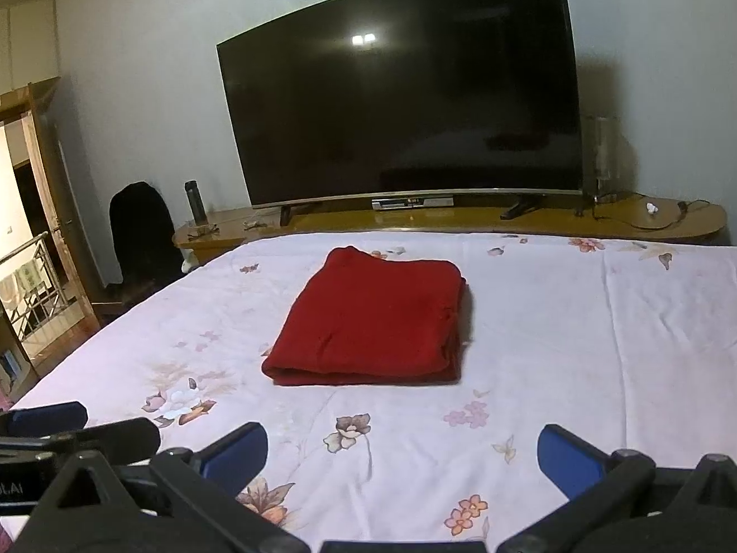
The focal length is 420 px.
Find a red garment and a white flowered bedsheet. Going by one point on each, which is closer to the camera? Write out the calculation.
Red garment: at (370, 319), depth ≈ 51.8 cm
White flowered bedsheet: at (671, 352), depth ≈ 40.9 cm
Comparison: 40.9 < 51.8
Answer: white flowered bedsheet
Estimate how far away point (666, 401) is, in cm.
35.4
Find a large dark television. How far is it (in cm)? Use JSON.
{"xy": [441, 82], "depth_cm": 99.6}
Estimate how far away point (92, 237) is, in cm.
227.0
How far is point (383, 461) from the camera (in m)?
0.37
